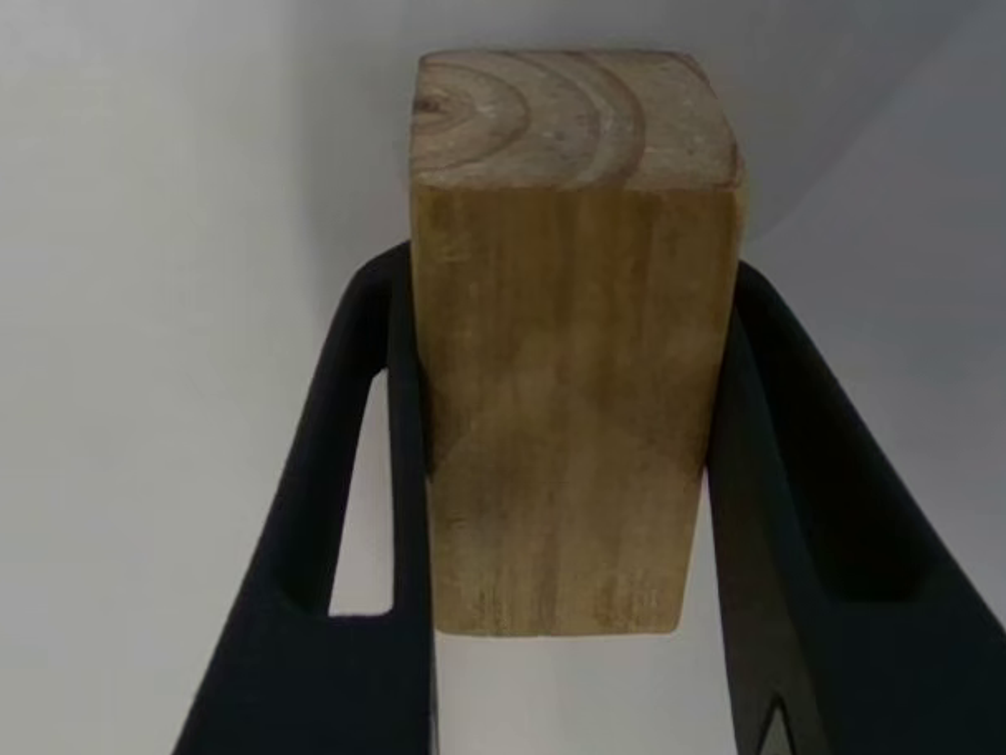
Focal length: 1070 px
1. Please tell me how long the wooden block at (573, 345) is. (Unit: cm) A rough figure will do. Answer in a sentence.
Based on the photo, the length of the wooden block at (573, 345) is estimated at 7 cm.
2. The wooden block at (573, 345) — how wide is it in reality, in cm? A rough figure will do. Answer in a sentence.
From the image, the width of the wooden block at (573, 345) is estimated at 3 cm.
